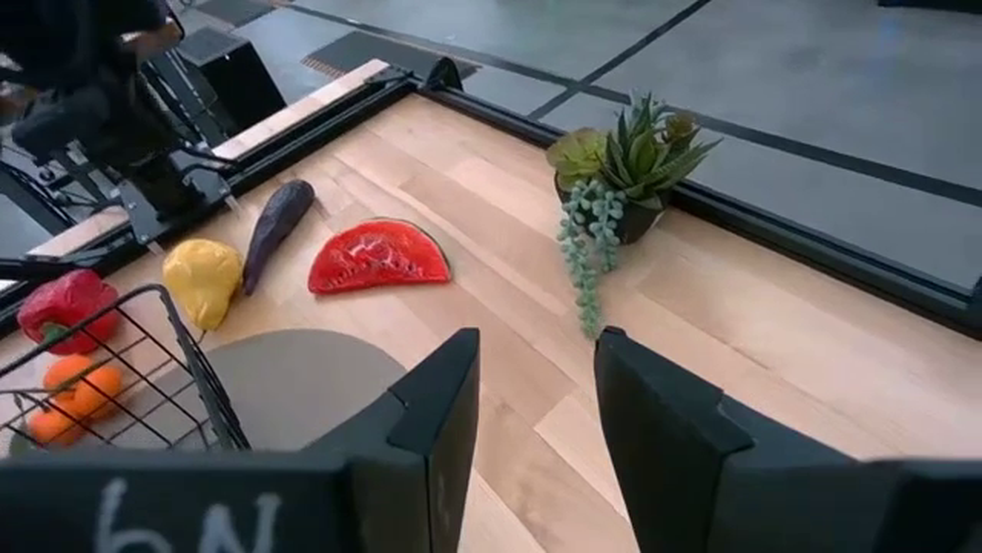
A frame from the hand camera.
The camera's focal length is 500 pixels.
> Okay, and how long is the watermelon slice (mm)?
131mm.
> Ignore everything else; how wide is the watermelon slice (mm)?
68mm.
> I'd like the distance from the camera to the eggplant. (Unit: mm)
606mm.
